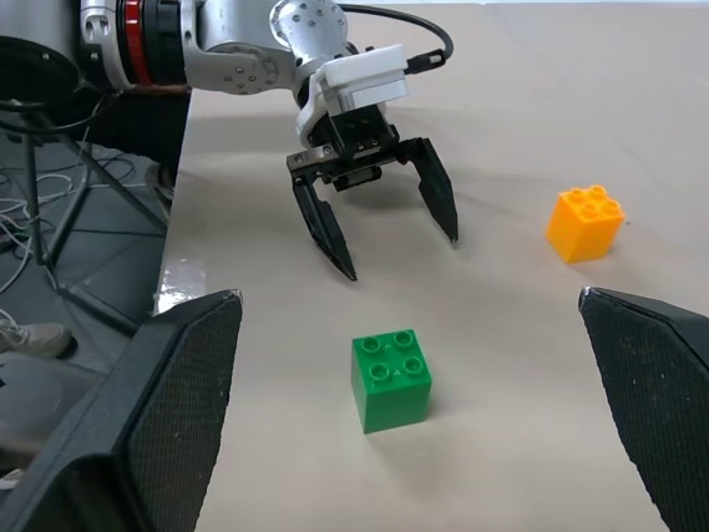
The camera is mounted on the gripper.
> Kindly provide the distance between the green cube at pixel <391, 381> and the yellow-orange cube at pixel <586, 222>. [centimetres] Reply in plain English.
Straight-line distance, the green cube at pixel <391, 381> to the yellow-orange cube at pixel <586, 222>: 16.5 centimetres.
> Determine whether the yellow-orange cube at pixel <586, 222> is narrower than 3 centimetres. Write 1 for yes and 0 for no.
0
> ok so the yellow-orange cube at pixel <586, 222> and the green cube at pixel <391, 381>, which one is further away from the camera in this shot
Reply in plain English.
Of the two, the yellow-orange cube at pixel <586, 222> and the green cube at pixel <391, 381>, the farther is the yellow-orange cube.
